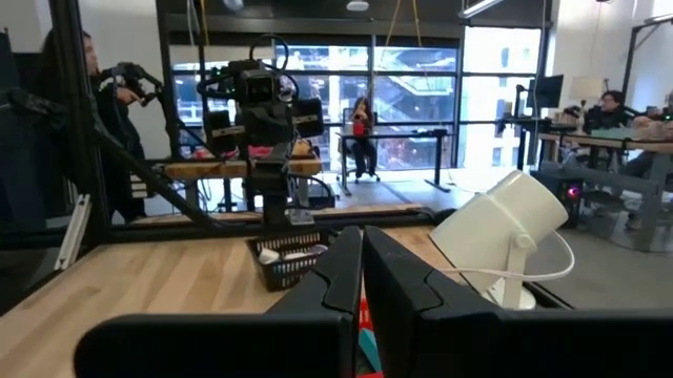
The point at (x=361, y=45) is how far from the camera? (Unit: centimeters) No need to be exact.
423 cm

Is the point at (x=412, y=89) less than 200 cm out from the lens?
No

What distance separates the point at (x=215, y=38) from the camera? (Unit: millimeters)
3925 mm

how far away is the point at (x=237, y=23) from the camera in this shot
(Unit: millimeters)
3947 mm

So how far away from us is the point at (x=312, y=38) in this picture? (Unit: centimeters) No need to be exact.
413 cm

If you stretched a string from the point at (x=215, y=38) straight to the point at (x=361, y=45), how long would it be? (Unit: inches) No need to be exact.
68 in

